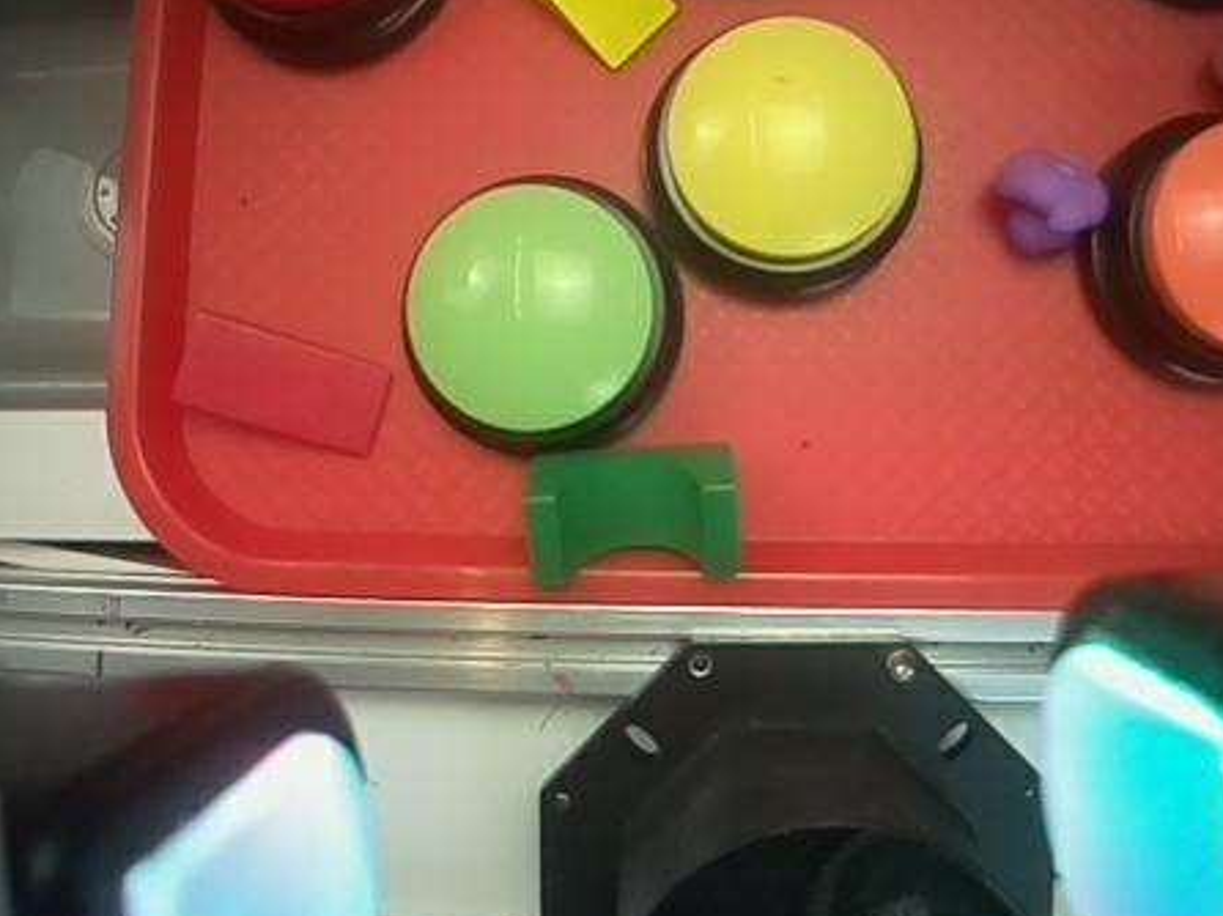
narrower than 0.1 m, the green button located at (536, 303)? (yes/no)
yes
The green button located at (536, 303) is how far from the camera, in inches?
10.2 in
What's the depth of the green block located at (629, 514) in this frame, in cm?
27.3 cm
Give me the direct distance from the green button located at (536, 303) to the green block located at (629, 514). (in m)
0.069 m
